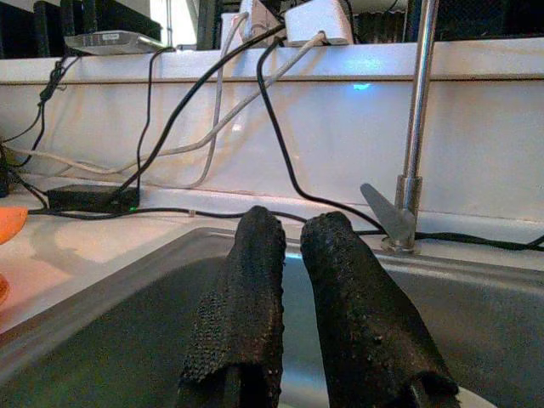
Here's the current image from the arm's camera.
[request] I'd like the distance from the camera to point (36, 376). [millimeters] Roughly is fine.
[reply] around 217 millimeters
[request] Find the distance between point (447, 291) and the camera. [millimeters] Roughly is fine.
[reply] around 341 millimeters
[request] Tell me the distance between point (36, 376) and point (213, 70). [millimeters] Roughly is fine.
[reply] around 342 millimeters
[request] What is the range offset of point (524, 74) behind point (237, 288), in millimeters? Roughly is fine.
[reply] around 279 millimeters
